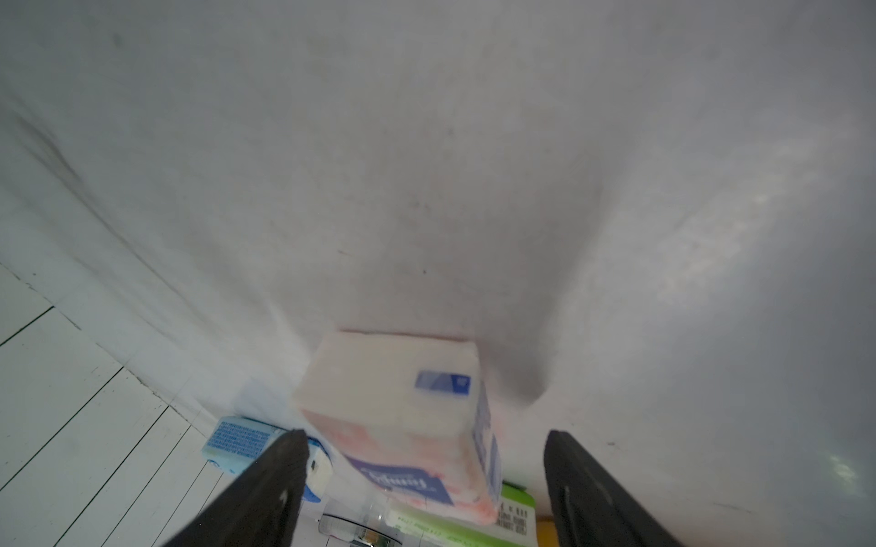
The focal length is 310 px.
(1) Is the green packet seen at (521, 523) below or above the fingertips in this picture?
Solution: below
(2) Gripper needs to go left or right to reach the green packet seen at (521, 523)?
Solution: right
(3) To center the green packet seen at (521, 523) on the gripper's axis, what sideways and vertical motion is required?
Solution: right: 4.6 cm, down: 8.3 cm
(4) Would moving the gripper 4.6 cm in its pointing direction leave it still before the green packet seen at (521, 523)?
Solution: no
